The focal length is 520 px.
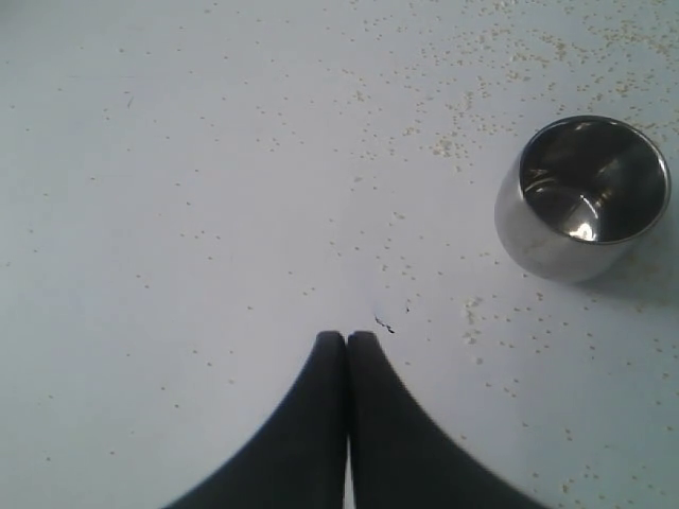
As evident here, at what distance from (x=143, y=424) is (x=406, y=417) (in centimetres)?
26.9

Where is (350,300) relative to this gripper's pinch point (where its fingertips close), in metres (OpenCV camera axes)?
(0.006, 0.011, 0.198)

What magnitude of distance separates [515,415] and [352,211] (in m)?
0.15

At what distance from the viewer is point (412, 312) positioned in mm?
311

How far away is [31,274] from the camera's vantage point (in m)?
0.35

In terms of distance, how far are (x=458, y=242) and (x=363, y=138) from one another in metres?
0.10

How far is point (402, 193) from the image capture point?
0.34 meters

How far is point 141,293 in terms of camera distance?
13.21 inches

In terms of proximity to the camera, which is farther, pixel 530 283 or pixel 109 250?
pixel 109 250

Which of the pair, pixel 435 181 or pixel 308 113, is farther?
pixel 308 113

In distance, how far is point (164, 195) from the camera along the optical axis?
1.183 feet

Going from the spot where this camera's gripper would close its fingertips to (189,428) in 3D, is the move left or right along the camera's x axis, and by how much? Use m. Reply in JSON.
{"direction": "left", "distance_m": 0.087}

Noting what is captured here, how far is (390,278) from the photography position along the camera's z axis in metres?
0.32

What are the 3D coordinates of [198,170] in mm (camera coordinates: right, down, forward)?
(-97, -42, 365)

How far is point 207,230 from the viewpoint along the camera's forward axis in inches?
13.65

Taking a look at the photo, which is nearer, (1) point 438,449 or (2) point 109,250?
(1) point 438,449

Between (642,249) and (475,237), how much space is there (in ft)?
0.31

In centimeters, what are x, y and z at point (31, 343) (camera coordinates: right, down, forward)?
(-19.3, 7.0, 33.2)

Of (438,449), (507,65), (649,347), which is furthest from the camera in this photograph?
(507,65)

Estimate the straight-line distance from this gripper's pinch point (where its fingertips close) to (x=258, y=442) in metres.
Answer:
0.05

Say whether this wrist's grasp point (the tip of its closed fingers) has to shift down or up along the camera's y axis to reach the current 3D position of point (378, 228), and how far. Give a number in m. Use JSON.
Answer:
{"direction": "up", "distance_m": 0.033}

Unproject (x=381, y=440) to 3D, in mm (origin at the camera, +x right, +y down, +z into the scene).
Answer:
(6, 30, 74)

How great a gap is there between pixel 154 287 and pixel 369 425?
0.934 ft

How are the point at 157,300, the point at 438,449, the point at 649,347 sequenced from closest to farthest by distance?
the point at 438,449, the point at 649,347, the point at 157,300

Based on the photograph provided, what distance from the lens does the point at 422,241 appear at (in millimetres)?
326

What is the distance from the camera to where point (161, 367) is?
1.038 feet

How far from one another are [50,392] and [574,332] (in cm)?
31.0
